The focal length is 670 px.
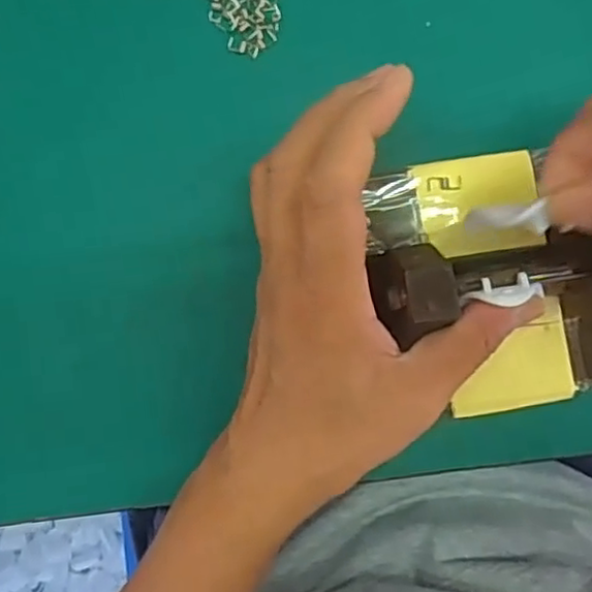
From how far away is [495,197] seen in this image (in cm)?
28.8

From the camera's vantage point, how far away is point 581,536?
1.261 feet

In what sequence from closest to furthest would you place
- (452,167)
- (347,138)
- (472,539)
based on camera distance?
1. (347,138)
2. (452,167)
3. (472,539)

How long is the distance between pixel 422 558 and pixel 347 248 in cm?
20.3

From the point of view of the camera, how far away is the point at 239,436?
26.9 cm

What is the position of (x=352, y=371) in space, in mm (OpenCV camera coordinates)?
(19, 25, 241)

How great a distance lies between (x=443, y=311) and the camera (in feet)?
0.817

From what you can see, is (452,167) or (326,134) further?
(452,167)

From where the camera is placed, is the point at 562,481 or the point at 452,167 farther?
the point at 562,481

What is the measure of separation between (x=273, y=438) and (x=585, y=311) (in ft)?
0.474

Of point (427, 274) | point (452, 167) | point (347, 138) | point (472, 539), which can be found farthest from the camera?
point (472, 539)

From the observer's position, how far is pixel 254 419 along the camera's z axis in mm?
264

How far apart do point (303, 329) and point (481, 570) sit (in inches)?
7.25

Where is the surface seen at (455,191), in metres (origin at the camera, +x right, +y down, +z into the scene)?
(0.068, -0.046, 0.291)

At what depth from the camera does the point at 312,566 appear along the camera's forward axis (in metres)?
0.382

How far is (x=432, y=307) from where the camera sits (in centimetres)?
24.9

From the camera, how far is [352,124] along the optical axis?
22.1 centimetres

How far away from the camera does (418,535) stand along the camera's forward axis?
1.198ft

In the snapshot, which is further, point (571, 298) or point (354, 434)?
point (571, 298)

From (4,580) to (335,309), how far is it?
0.937 m

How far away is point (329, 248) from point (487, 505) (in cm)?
23.6

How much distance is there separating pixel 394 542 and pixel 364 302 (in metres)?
0.181

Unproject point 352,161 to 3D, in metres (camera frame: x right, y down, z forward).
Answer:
(0.018, -0.044, 0.218)
